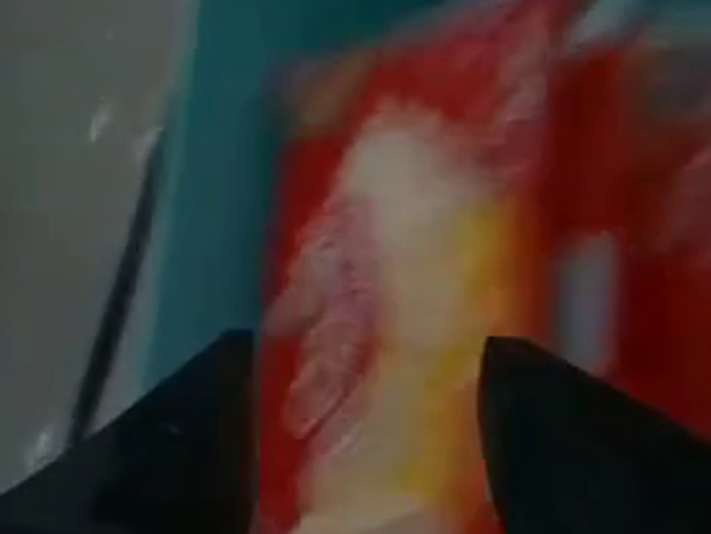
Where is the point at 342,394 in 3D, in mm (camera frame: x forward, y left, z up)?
(212, 4, -32)

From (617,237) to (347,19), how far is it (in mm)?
123

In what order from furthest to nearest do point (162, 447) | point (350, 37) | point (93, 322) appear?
point (93, 322)
point (350, 37)
point (162, 447)

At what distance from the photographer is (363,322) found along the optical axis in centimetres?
21.1

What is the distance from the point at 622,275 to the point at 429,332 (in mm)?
46

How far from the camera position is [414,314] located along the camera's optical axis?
200mm

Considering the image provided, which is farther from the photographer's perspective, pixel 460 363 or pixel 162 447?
pixel 460 363

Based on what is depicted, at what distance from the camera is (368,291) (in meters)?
0.211

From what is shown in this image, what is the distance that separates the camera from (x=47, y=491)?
2.52 inches

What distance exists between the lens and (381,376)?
0.674ft

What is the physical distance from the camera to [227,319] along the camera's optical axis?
0.800 feet

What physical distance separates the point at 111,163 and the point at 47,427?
1.958 feet

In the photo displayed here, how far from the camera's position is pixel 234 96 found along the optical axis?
0.234m

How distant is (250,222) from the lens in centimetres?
24.5

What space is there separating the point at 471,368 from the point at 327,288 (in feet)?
0.162

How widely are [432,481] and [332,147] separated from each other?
92 mm

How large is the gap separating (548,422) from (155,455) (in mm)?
38

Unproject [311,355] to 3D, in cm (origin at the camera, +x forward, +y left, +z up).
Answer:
(22.1, 1.2, -2.3)

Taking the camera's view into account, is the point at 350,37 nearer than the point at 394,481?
No

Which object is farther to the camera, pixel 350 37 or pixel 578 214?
pixel 350 37

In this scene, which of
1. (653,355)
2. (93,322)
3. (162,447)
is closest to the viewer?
(162,447)

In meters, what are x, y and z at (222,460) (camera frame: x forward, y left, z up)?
(0.078, 0.013, -0.018)

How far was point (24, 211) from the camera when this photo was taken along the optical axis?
6.211 feet
